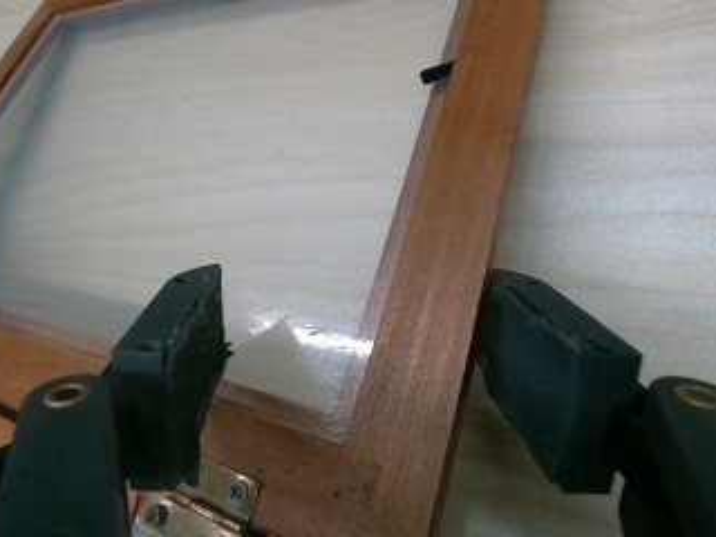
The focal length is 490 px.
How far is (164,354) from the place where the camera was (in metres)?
0.07

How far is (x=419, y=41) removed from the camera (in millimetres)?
166

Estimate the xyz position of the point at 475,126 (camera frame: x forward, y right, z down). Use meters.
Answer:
(0.097, 0.023, -0.028)

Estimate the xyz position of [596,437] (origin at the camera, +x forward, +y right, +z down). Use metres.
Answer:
(0.072, 0.033, 0.024)

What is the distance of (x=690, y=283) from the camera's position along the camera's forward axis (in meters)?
0.12

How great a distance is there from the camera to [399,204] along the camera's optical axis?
0.473ft

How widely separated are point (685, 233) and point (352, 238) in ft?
0.28

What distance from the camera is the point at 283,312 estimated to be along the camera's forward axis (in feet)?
0.50

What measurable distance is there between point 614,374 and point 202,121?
175 mm

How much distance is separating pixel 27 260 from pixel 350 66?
0.17m

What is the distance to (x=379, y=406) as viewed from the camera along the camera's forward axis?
3.20 inches

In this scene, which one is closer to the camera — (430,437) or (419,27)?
(430,437)

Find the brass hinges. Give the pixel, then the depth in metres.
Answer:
(200,493), 0.078 metres

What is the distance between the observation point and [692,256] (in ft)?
0.39

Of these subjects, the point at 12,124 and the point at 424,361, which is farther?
the point at 12,124

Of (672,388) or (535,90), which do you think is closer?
(672,388)

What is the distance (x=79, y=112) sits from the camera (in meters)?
0.23

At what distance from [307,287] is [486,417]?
0.209 ft
